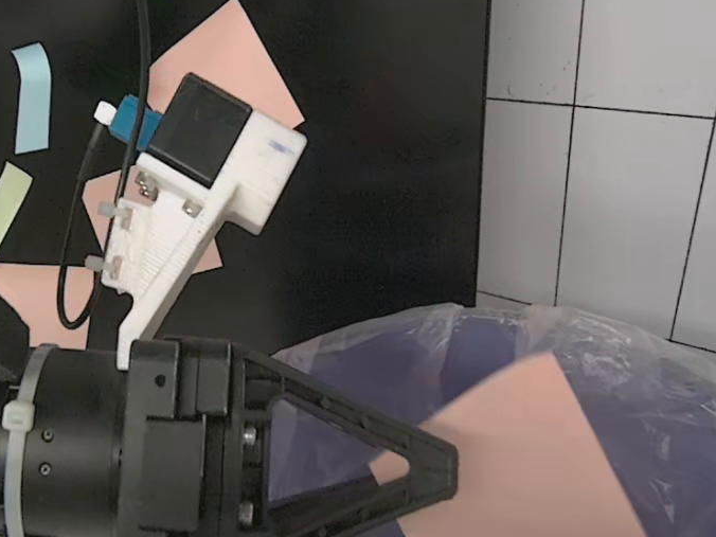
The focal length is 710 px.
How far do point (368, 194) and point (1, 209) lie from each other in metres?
0.243

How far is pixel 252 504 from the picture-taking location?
0.202 m

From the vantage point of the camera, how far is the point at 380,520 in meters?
0.210

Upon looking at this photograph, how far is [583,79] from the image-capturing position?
0.507 meters

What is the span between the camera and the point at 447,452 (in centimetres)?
21.5

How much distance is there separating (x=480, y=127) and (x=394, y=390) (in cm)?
15.1

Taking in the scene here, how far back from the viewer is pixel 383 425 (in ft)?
0.708

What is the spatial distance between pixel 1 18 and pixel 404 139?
24.9 cm

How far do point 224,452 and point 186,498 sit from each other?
0.016 metres

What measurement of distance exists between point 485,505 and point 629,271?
0.372 meters

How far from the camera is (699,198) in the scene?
51.6 cm

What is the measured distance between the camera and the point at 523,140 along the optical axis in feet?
1.792

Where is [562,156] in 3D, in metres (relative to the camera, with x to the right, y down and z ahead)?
(0.133, -0.072, 0.540)

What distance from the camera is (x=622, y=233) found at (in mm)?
550

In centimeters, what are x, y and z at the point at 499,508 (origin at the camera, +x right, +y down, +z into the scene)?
(3.9, 6.7, 22.7)

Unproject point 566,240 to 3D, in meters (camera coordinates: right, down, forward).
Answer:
(0.144, -0.018, 0.572)

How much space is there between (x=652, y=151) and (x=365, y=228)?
194mm

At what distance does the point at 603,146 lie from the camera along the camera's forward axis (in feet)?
1.717
